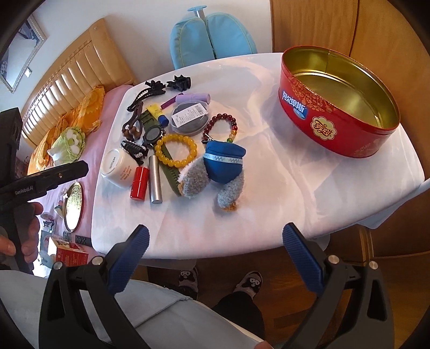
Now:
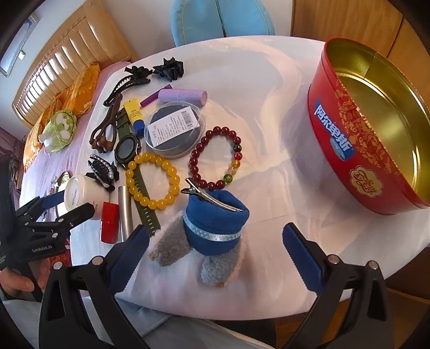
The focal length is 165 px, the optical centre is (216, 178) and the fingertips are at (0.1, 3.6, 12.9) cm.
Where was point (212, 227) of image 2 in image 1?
[224, 153]
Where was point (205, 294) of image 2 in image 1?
[221, 224]
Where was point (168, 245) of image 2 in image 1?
[195, 172]
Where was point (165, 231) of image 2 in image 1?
[192, 165]
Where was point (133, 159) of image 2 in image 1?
[160, 138]
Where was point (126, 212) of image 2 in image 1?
[156, 174]
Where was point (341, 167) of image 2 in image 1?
[304, 124]
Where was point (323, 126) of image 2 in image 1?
[287, 103]
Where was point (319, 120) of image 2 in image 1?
[285, 101]
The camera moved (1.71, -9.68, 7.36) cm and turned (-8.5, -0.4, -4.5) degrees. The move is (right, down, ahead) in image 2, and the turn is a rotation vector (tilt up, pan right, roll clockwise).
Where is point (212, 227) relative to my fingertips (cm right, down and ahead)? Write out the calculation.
Same point in image 1: (224, 153)
Lens distortion: small
With the camera's turn undone = (224, 153) rotated by (8.5, 0.4, 4.5) degrees = (228, 128)
Shift in y = 128 − 227 = -99 px
Pixels from centre = 128 − 178 = -50 px
Depth = (focal length × move down − pixels from centre × move ahead) / shift = (165 × (-9.68) − (-50) × 7.36) / (-99) = (-1597.2 − (-368)) / (-99) = -1229.2 / (-99) = 12.4 cm
Right of the camera ≈ -0.4 cm
Down from the camera ≈ 3.8 cm
Offset = (right, down, depth) − fingertips = (-0.4, 3.8, 12.4) − (0.1, 3.6, 12.9) = (-0.5, 0.2, -0.5) cm
Between the fingers? yes
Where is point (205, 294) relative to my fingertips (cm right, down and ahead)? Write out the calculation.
Same point in image 1: (221, 224)
Lens distortion: too large to triangulate
Estimated depth ≈ 14.9 cm
Right of the camera ≈ -1.3 cm
Down from the camera ≈ 12.7 cm
Offset = (right, down, depth) − fingertips = (-1.3, 12.7, 14.9) − (0.1, 3.6, 12.9) = (-1.4, 9.1, 2.0) cm
Between the fingers? no
